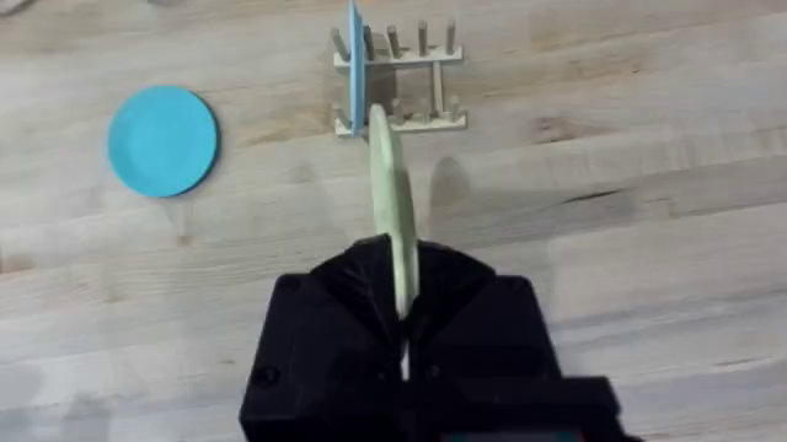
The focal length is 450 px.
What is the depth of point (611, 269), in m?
0.426
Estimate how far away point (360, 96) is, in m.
0.356
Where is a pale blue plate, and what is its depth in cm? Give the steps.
Pixel: (162, 129)
Edge pixels: (108, 141), (217, 141)
Size in pixels = 217 − 108 = 109 px
Physical size ≈ 11.4 cm
Distance from the camera = focal length × physical size / size in pixels = 450 × 11.4 / 109 = 47.1 cm
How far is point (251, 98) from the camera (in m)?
0.462
